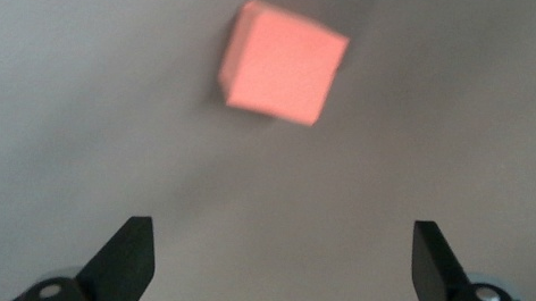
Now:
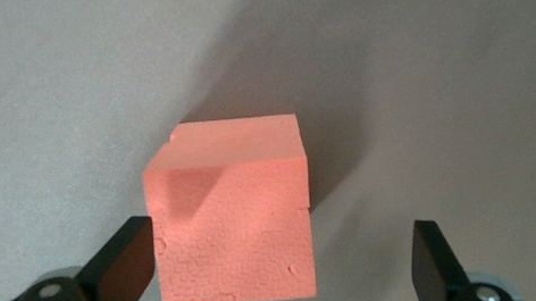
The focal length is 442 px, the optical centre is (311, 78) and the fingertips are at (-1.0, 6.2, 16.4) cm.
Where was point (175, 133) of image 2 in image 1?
[251, 2]
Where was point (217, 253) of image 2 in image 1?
[275, 76]
